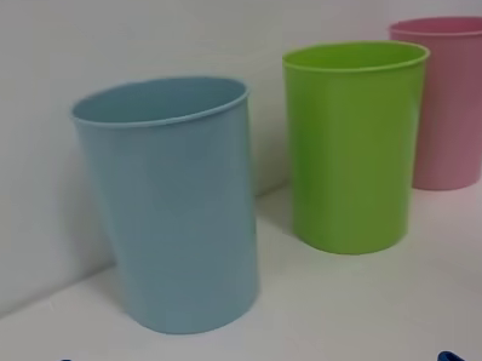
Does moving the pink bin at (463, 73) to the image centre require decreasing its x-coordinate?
Yes.
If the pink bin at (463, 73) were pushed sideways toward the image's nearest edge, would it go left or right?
Right.
